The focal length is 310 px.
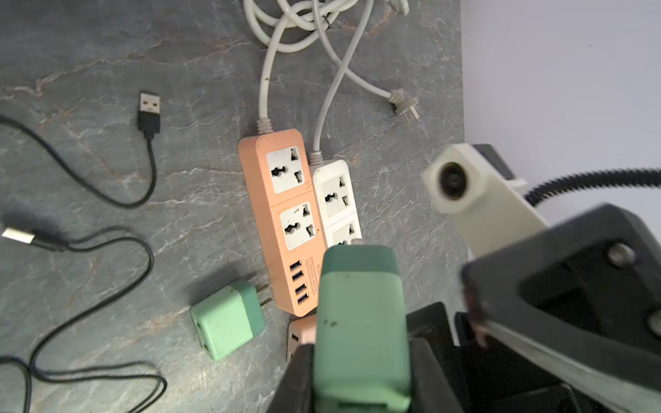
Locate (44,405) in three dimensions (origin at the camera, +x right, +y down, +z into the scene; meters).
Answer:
(-0.172, 0.112, 0.211)

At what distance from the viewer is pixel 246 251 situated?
0.29 metres

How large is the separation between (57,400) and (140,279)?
76 mm

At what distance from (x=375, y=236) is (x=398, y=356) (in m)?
0.34

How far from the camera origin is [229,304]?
0.846 feet

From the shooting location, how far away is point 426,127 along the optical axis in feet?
1.59

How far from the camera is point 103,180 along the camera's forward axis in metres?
0.22

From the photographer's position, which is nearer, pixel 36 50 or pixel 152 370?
pixel 36 50

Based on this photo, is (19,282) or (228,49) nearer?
(19,282)

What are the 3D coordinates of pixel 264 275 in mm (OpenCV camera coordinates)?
(-61, 60, 306)

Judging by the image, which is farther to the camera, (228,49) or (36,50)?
(228,49)

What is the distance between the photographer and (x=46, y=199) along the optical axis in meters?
0.20

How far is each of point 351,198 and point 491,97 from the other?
42.5 centimetres

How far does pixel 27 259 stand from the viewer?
0.658 feet

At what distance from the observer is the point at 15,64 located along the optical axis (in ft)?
0.62

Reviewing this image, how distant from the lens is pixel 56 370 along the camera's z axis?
0.702 feet

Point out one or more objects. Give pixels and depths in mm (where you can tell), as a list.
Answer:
- orange power strip (283, 216): 280 mm
- mint-green charger adapter (358, 318)

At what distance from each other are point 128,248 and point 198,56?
14.6cm
